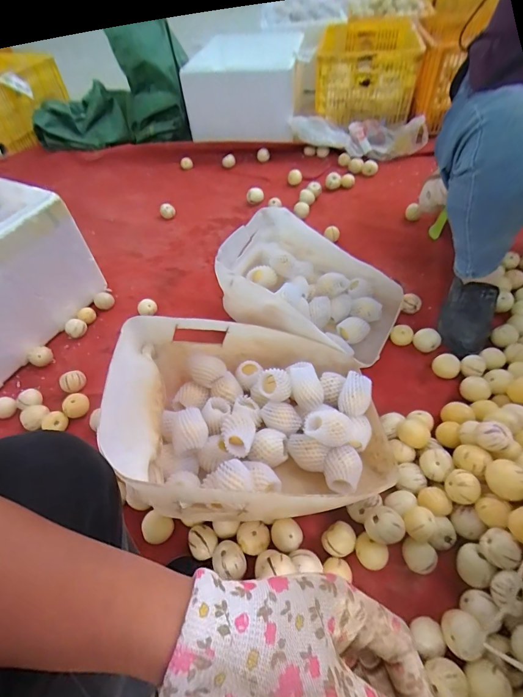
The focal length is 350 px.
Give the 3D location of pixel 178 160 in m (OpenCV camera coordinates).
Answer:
(-0.349, -0.791, 1.485)

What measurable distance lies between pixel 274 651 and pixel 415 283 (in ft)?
3.147

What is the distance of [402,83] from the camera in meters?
1.332

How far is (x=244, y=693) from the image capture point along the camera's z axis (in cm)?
15.0

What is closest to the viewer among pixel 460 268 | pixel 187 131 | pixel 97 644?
pixel 97 644

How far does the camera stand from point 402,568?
56.0 cm

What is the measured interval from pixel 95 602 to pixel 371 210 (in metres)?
1.248

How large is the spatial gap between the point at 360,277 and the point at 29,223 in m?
0.769

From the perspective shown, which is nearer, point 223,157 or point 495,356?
point 495,356

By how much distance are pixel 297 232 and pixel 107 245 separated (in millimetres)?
771

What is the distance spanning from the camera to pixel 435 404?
2.359 feet

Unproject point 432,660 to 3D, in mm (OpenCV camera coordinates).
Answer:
(223, 406, 459)

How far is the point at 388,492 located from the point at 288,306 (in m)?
0.403

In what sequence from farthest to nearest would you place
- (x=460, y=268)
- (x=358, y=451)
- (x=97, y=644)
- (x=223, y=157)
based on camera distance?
(x=223, y=157)
(x=460, y=268)
(x=358, y=451)
(x=97, y=644)

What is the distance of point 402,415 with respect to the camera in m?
0.692

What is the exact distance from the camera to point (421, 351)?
0.806 metres

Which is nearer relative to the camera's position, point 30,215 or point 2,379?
point 30,215

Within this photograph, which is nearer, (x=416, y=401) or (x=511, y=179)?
(x=511, y=179)

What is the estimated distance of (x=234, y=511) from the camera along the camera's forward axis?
1.624 feet

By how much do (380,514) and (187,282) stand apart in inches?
32.17

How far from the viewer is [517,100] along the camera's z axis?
49.4 cm

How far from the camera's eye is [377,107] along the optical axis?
1391 millimetres

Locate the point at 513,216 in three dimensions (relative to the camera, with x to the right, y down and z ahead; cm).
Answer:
(40.7, -21.3, 57.0)
